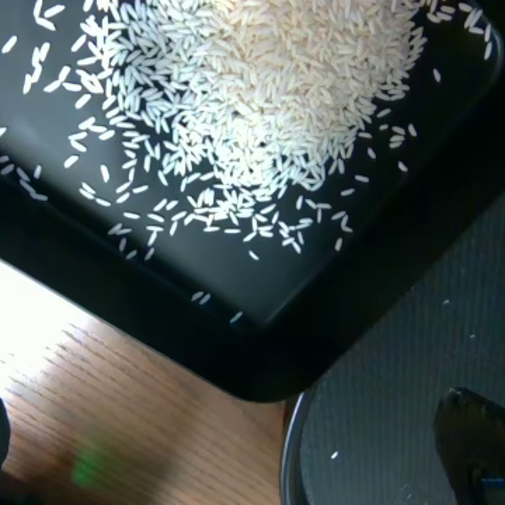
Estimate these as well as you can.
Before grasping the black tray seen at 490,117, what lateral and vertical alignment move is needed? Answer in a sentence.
Shift 111 millimeters right and 40 millimeters up.
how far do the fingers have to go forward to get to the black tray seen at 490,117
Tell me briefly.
Still 123 millimeters.
